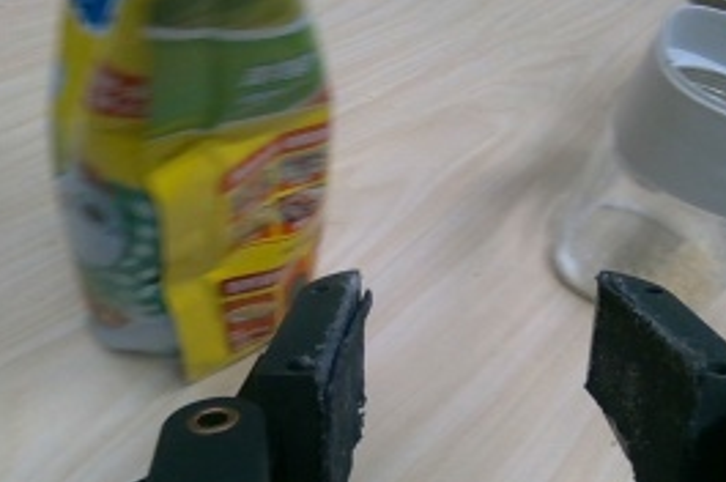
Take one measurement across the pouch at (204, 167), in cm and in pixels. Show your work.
Actual size ≈ 6.5 cm
Endpoints: (53, 167), (327, 167)
Size in the image = 327 - 53 = 274 px
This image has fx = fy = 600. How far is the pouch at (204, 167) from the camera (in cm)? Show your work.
Depth = focal length × actual size / size in the image = 600 × 6.5 / 274 = 14.2 cm
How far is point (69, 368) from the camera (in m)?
0.194
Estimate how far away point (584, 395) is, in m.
0.230
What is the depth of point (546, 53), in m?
0.392
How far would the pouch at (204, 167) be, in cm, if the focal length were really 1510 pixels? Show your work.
Depth = focal length × actual size / size in the image = 1510 × 6.5 / 274 = 35.8 cm
